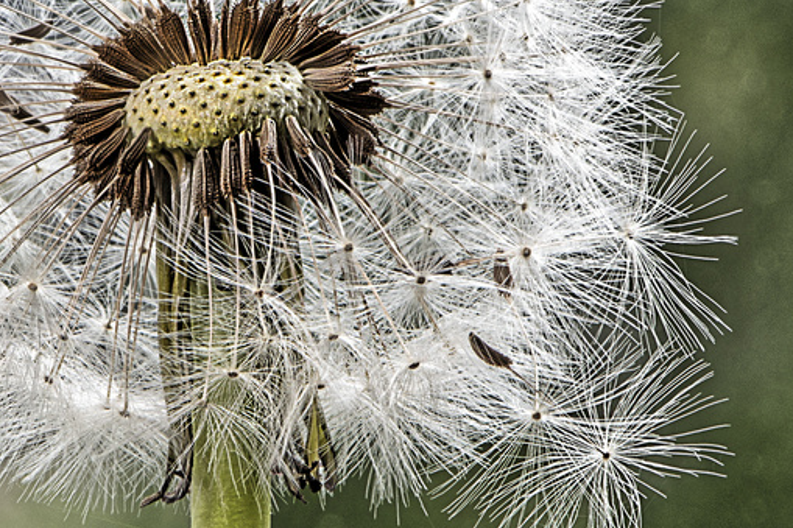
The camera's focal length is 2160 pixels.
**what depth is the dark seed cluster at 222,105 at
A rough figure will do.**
10 centimeters.

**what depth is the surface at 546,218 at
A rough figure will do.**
11 centimeters.

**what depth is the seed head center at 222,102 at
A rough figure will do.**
10 centimeters.

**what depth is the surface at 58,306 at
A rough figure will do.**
11 centimeters.

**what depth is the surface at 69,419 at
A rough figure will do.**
11 centimeters.

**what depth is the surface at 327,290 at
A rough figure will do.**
10 centimeters.

